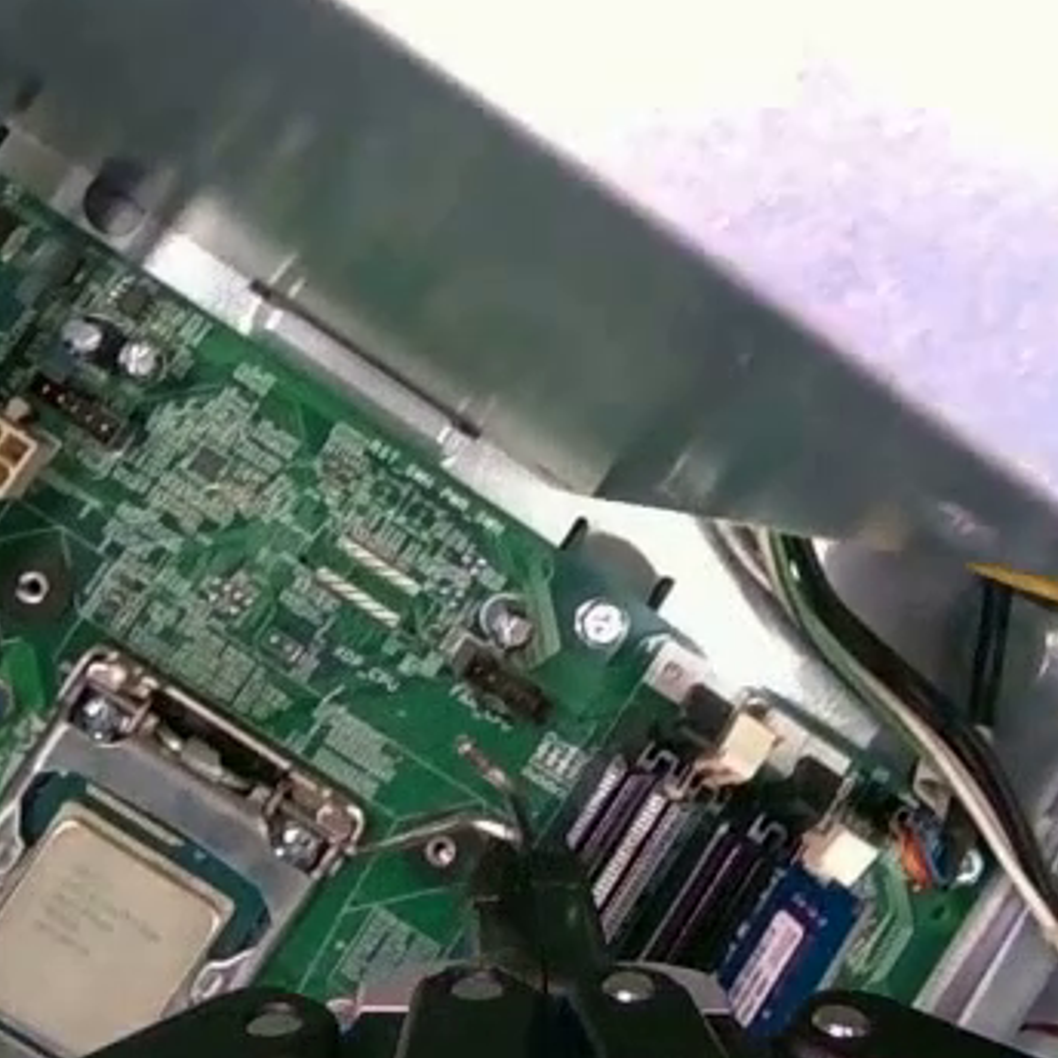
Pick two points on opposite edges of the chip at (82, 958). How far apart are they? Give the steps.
Actual size ≈ 3.3 cm
Edges: (30, 1039), (153, 850)
Size in pixels = sqrt((153 - 30)^2 + (1039 - 850)^2) = 225 px
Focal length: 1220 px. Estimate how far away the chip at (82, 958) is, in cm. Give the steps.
Depth = focal length * actual size / size in pixels = 1220 * 3.3 / 225 = 17.9 cm
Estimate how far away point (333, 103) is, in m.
0.067
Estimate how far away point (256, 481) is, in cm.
19.0
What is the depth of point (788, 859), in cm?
18.4
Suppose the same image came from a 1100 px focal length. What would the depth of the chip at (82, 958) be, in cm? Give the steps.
Depth = focal length * actual size / size in pixels = 1100 * 3.3 / 225 = 16.1 cm
